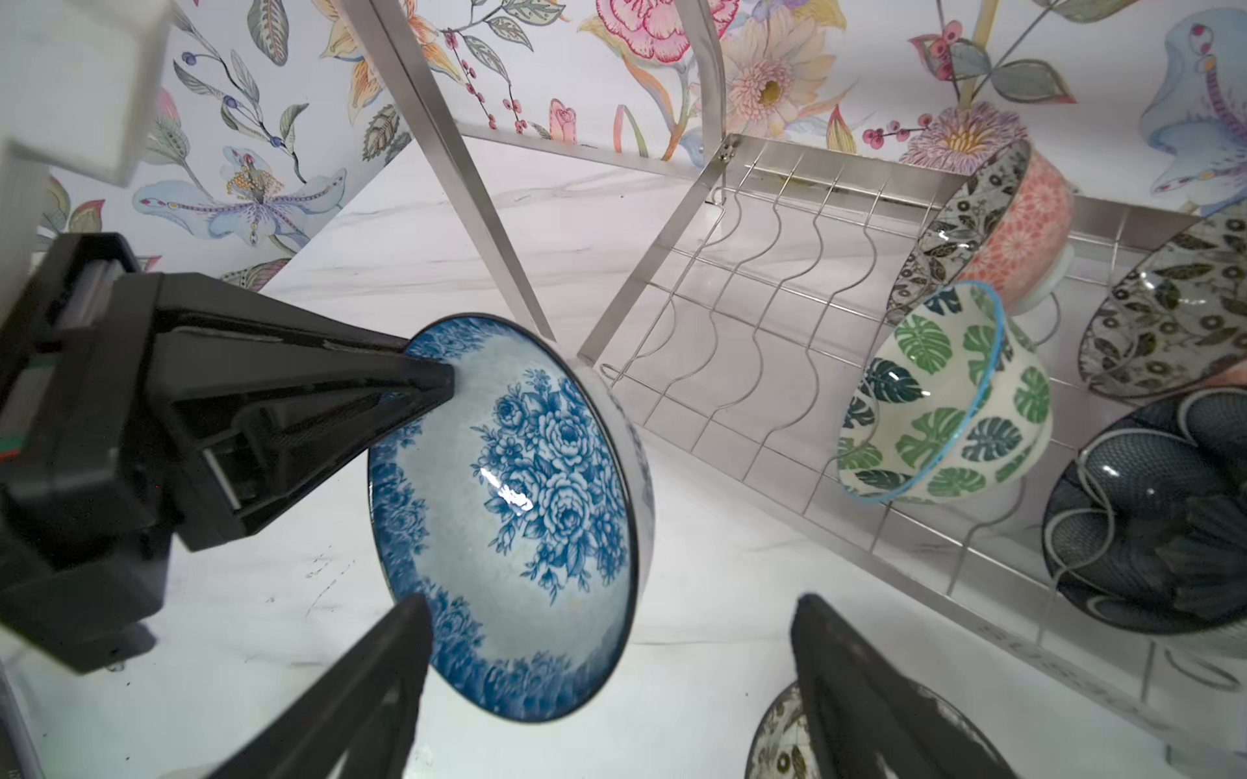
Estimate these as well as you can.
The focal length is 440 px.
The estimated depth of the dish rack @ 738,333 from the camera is 38.1 cm.
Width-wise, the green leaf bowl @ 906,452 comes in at 11.3 cm.
